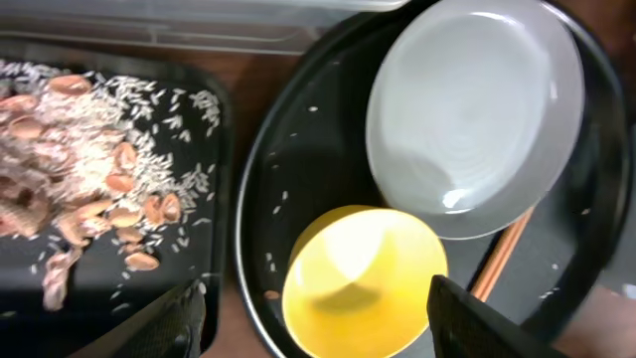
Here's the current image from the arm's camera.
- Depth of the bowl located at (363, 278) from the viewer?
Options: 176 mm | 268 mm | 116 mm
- 268 mm
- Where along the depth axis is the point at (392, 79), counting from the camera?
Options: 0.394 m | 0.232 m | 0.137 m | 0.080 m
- 0.232 m
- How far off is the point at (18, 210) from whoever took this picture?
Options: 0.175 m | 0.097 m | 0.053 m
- 0.175 m
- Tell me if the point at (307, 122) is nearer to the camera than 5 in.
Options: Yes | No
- No
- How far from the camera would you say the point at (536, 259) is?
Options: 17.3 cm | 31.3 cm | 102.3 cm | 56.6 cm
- 31.3 cm
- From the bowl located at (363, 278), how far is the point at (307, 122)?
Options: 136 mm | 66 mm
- 136 mm
